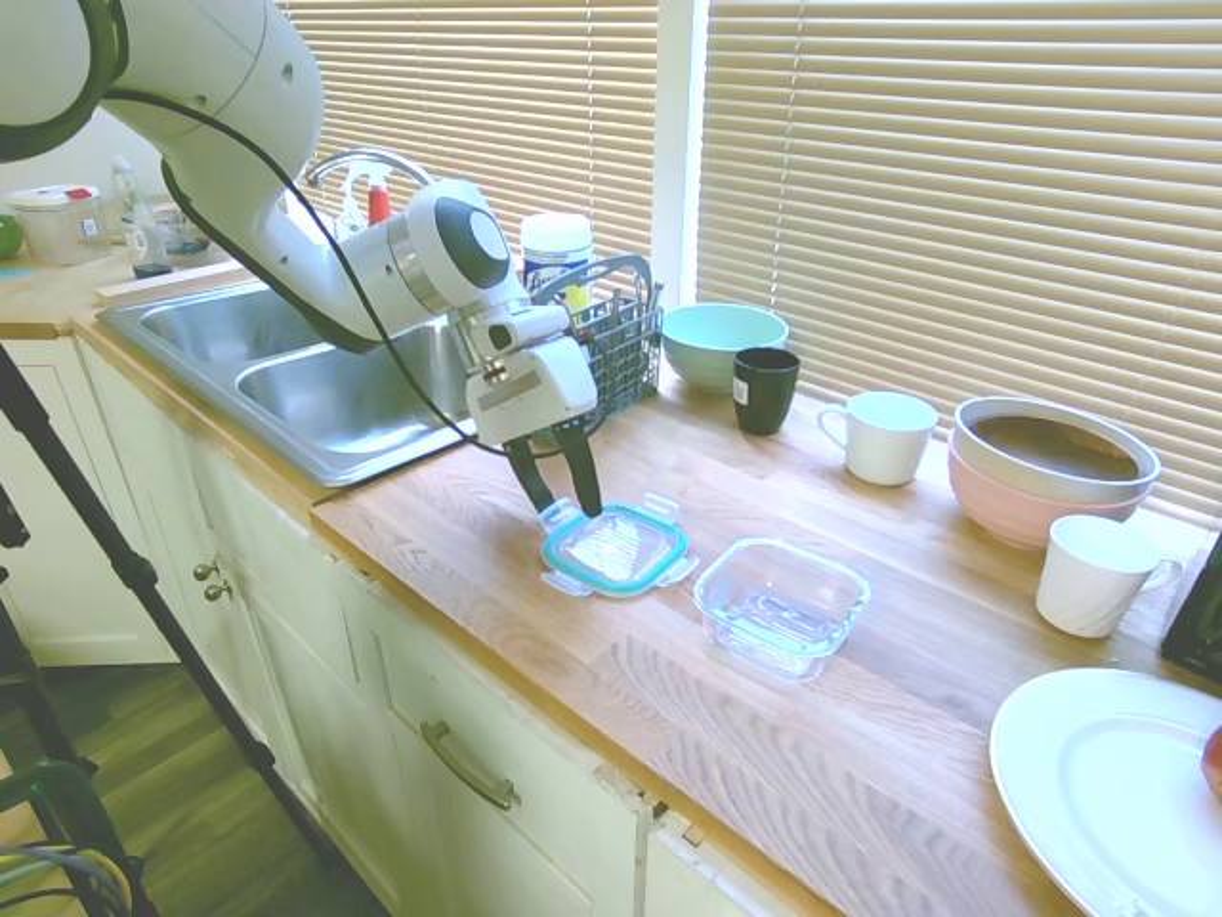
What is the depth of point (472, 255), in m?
0.631
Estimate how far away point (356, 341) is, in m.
0.669
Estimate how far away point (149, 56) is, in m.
0.375
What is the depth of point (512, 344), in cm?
68.6
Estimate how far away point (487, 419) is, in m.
0.812
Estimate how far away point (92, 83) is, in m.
0.304
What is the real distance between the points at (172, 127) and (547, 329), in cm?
33.8
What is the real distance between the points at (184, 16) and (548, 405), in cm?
40.2
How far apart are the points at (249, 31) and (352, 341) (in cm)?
29.3
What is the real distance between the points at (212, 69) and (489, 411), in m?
0.441
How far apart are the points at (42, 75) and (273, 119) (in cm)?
16.0
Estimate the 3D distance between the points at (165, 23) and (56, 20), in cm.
10.5
